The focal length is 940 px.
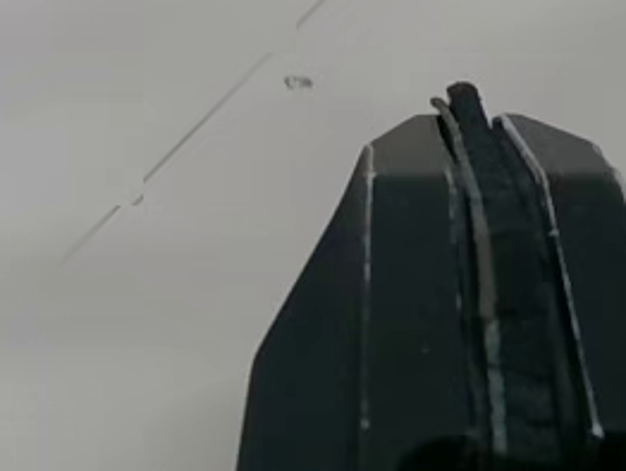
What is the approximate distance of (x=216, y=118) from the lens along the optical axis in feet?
0.459

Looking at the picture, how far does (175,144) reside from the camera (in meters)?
0.141

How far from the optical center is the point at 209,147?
0.139 metres

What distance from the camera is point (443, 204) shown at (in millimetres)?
67

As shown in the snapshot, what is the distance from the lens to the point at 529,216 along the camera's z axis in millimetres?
67
